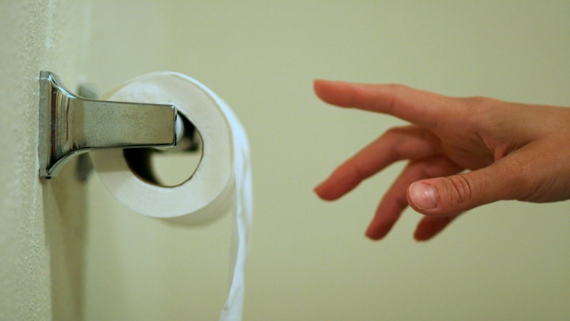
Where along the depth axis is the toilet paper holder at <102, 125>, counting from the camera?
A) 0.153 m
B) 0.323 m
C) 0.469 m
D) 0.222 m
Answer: B) 0.323 m
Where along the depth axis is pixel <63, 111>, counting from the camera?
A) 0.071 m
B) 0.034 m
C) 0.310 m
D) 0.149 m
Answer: C) 0.310 m
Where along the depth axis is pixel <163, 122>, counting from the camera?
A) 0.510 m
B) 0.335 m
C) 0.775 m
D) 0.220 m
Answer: B) 0.335 m
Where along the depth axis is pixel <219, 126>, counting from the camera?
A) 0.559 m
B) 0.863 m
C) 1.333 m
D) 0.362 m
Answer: D) 0.362 m
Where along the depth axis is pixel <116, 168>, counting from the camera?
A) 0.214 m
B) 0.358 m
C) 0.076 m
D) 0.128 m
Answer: B) 0.358 m
